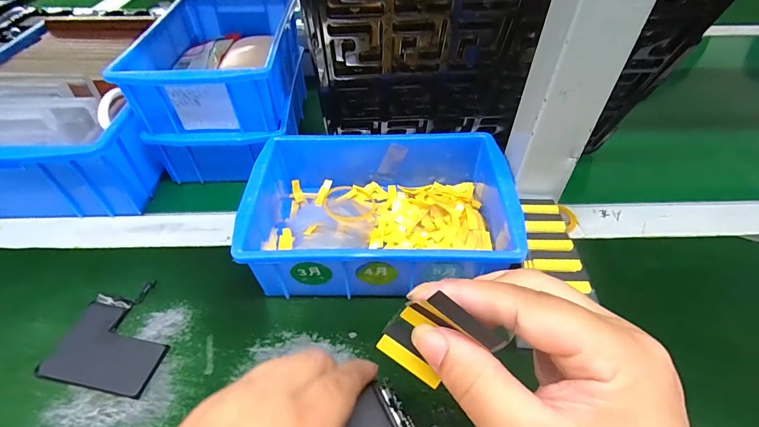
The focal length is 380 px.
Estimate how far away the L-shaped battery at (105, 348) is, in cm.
27.5
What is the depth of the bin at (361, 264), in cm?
31.4
